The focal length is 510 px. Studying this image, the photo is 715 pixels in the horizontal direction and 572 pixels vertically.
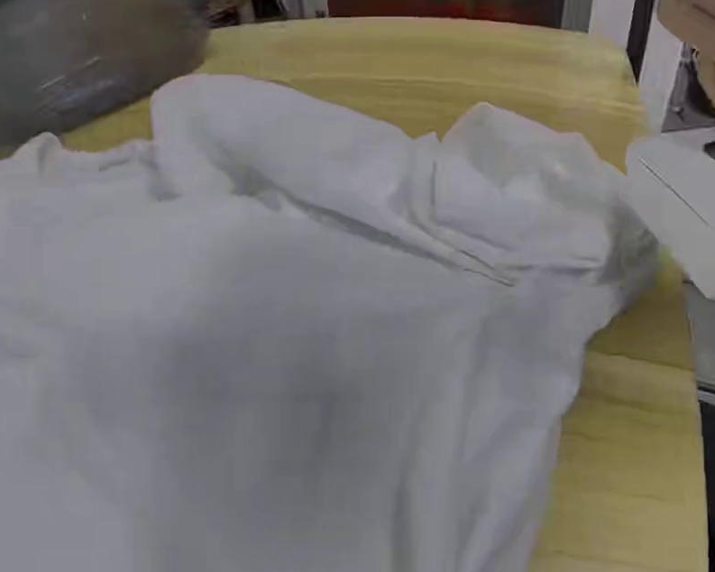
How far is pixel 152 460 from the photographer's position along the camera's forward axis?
0.504ft

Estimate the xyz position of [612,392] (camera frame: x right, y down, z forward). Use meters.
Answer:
(0.090, 0.036, 0.164)

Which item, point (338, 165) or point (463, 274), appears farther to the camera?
point (338, 165)

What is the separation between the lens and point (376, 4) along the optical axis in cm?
117.1

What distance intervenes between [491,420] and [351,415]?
44 millimetres

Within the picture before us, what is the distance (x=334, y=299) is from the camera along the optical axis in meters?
0.19

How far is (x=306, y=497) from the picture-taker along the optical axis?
14.2 cm

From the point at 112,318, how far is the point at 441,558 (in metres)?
0.15

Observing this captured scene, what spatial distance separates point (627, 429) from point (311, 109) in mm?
205

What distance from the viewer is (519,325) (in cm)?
17.3

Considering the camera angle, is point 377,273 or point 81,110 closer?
point 377,273

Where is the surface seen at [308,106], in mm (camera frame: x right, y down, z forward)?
(-26, -92, 256)

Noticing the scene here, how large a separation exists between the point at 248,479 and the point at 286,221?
11.3cm

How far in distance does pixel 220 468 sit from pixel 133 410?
4.2cm

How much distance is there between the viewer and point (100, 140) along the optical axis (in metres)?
0.40

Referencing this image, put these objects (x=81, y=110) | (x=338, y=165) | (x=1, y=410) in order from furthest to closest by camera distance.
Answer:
(x=81, y=110) > (x=338, y=165) > (x=1, y=410)

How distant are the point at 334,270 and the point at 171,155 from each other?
0.13 meters

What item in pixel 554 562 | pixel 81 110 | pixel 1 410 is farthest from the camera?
pixel 81 110

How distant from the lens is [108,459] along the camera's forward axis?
15.6 centimetres

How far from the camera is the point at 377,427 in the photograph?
0.15m

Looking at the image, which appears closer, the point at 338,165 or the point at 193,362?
the point at 193,362

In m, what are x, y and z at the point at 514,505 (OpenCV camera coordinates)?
(0.043, 0.061, 0.129)

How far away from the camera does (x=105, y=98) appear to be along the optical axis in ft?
1.42
